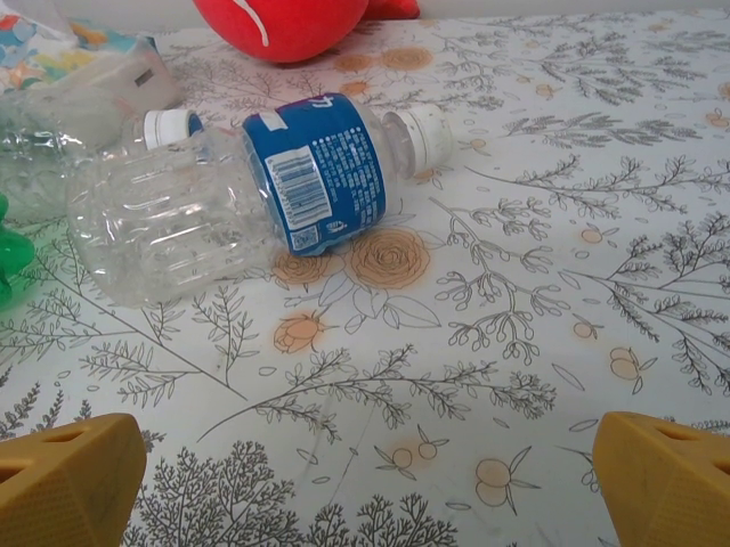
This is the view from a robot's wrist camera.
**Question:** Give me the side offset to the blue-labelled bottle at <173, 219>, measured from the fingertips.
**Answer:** left 3.1 inches

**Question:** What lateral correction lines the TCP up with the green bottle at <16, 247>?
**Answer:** left 6.4 inches

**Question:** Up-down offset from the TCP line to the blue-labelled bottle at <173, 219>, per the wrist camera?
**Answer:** up 0.4 inches

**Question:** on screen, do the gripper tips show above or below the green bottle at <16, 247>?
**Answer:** below

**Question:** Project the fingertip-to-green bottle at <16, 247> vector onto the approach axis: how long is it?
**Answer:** 4.8 inches

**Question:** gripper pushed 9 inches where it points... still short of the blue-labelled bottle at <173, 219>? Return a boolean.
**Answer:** false

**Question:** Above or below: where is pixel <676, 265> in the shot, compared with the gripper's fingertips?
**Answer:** above

